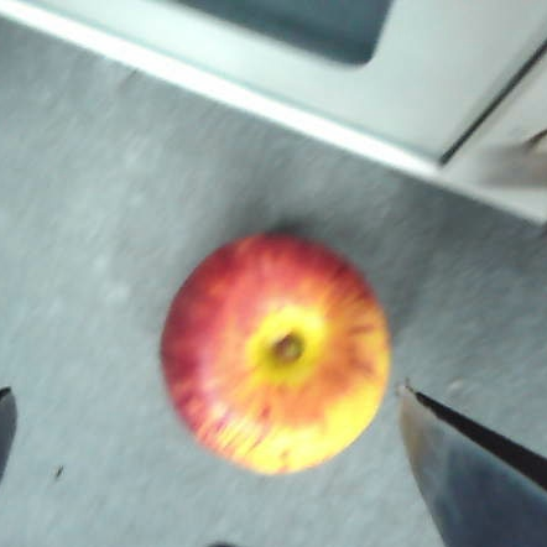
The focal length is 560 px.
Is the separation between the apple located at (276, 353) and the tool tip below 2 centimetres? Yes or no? No.
